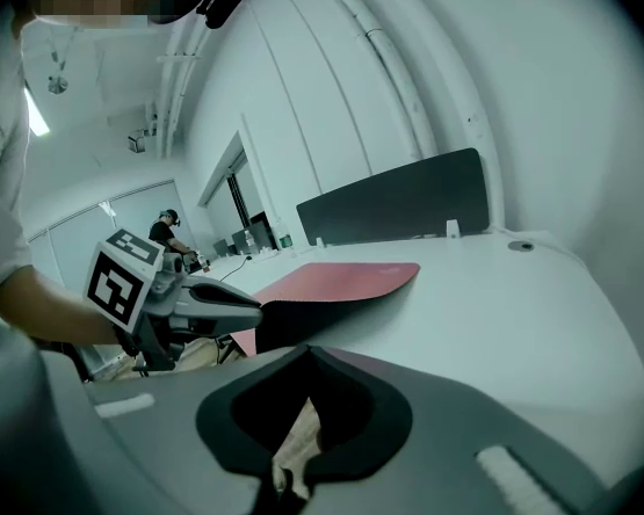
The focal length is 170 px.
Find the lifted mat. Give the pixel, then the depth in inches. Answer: [334, 280], 18.9 inches
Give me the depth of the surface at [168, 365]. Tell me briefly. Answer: The camera is 5.4 inches from the surface at [168, 365].
